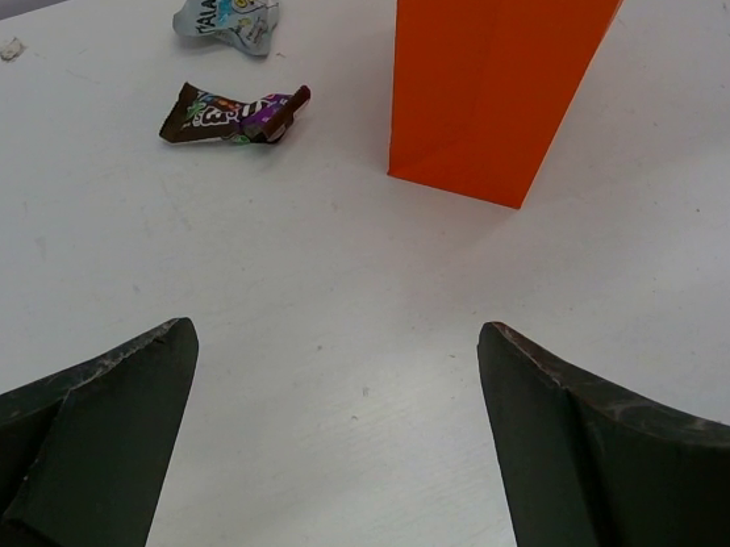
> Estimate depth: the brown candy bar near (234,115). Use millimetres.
418 millimetres
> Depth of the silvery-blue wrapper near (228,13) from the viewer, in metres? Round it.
0.49 metres
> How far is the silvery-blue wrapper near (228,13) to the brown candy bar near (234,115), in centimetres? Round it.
14 centimetres
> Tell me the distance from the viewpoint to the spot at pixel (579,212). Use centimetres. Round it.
42 centimetres
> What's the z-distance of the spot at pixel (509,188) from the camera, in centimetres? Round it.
40 centimetres
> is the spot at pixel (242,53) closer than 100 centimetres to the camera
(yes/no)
yes
